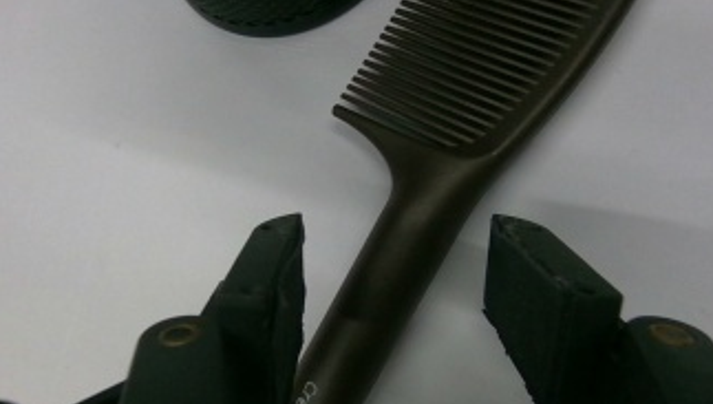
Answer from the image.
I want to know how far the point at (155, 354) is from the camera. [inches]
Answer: Close to 2.4 inches.
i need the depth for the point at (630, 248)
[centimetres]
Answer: 11.1 centimetres or so.
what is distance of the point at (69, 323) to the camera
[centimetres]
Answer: Looks like 15.6 centimetres.
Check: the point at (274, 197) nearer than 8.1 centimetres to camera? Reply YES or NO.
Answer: NO
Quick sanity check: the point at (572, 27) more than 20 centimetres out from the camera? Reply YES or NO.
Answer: NO
